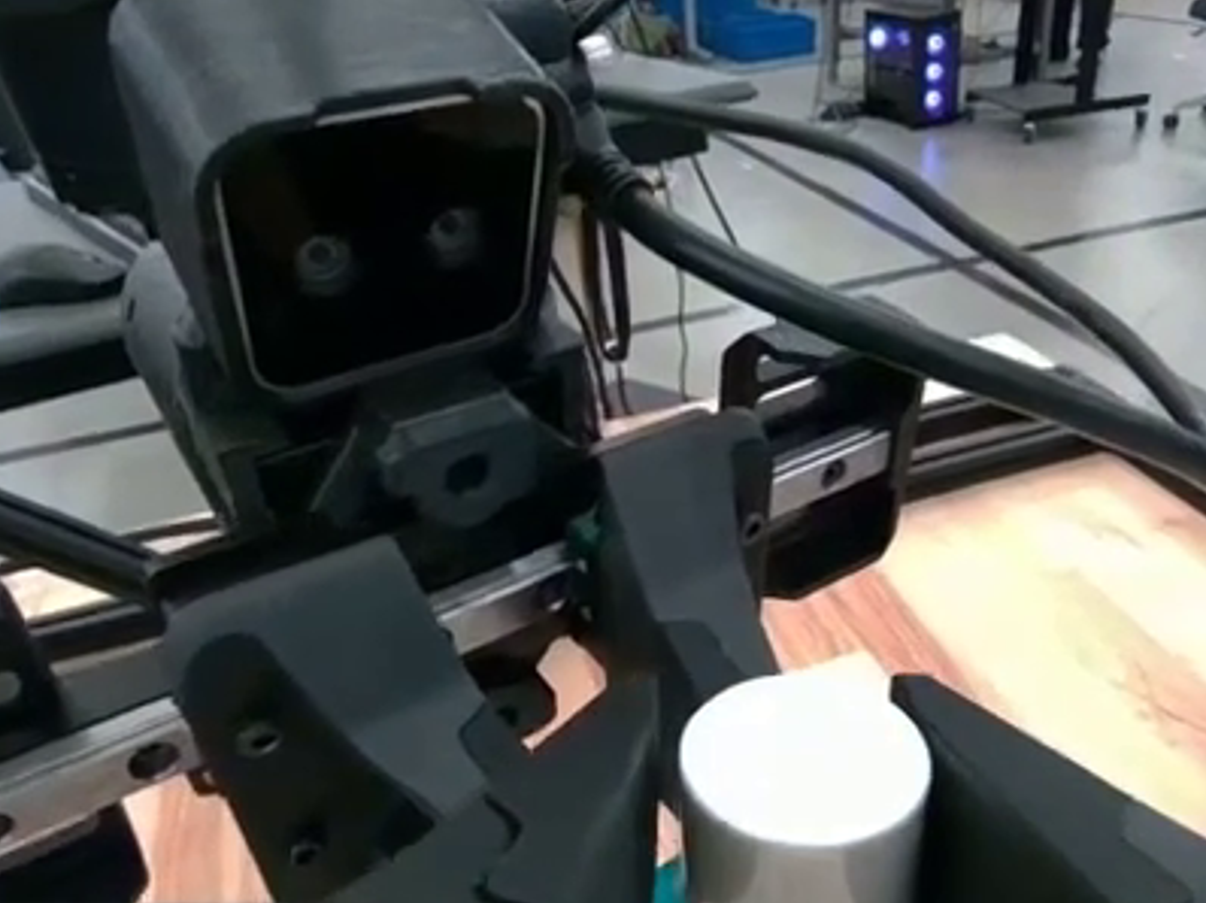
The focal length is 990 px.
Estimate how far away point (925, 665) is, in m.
0.479
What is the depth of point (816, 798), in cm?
8.7
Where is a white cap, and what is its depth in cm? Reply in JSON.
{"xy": [804, 753], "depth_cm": 9.2}
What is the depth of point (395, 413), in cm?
14.5
